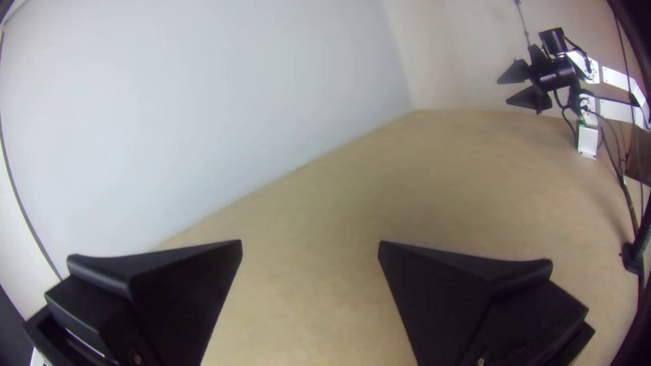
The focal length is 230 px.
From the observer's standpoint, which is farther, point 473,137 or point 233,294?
point 473,137

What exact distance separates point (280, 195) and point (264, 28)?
0.622 meters

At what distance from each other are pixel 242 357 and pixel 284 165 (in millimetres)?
721

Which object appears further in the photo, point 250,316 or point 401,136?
point 401,136

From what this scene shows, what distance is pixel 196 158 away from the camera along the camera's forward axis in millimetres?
674

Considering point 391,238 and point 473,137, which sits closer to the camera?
point 391,238

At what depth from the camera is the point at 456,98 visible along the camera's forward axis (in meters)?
0.990

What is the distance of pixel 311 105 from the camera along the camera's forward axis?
2.775 ft

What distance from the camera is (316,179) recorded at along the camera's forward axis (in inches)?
18.13

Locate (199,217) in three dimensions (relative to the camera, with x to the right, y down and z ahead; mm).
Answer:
(-367, 101, 716)

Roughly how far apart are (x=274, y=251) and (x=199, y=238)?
0.575ft

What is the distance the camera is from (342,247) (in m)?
0.267

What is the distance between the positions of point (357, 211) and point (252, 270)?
163 mm

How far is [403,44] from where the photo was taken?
103.8 cm

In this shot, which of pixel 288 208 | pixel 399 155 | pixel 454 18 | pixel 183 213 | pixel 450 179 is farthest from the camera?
pixel 454 18

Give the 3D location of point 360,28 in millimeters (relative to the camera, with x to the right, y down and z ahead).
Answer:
(236, -730, 877)

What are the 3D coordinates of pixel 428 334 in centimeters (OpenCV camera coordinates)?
(4.1, 5.0, 6.1)

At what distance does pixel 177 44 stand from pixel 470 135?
853mm

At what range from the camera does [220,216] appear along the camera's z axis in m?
0.443

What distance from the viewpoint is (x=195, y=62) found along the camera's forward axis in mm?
590

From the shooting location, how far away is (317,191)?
16.46 inches

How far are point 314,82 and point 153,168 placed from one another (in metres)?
0.647

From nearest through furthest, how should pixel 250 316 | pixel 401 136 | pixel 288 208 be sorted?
pixel 250 316 < pixel 288 208 < pixel 401 136
